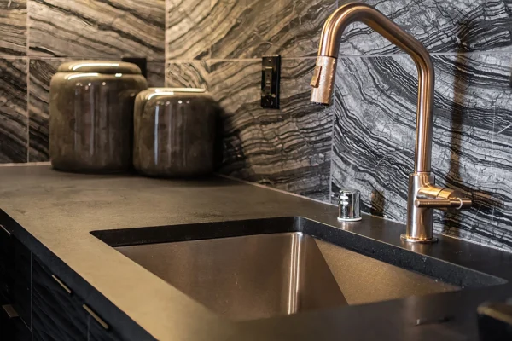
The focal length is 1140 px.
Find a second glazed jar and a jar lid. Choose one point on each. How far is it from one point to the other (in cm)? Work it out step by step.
Second glazed jar: pixel (93, 115), depth ≈ 239.8 cm
Jar lid: pixel (100, 66), depth ≈ 241.7 cm
Difference in the image plane ≈ 10.5 cm
Depth difference = 241.7 − 239.8 = 1.9 cm
Total distance = √(difference in the image plane² + depth difference²) = √(10.5² + 1.9²) = 10.7 cm
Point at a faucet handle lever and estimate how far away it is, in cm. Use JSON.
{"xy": [444, 203], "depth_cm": 169.0}
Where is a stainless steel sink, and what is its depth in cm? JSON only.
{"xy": [276, 265], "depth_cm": 190.0}
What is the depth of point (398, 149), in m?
1.863
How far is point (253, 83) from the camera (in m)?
2.293
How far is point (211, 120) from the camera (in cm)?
236.5
